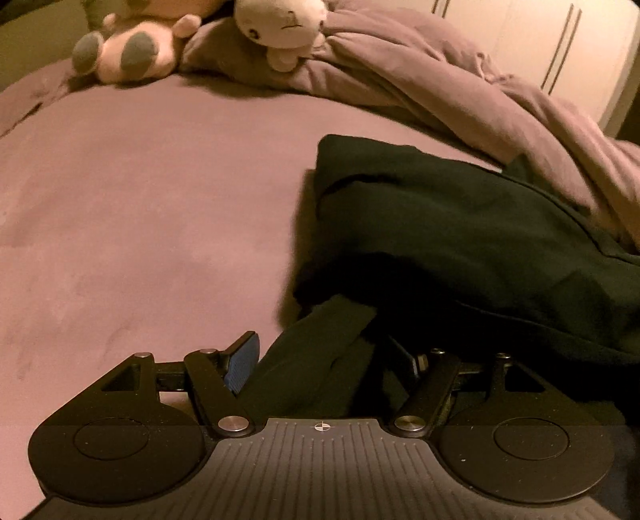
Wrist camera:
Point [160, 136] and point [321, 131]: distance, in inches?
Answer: 8.8 inches
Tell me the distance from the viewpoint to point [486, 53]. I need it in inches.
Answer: 18.1 inches
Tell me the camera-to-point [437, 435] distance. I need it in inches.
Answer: 2.2 inches
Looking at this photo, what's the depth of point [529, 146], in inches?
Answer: 15.3 inches
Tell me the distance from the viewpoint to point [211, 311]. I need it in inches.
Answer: 7.4 inches
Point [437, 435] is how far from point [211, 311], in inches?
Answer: 6.5 inches
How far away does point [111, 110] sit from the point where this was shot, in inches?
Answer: 14.7 inches
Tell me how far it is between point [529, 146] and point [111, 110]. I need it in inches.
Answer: 28.6 inches
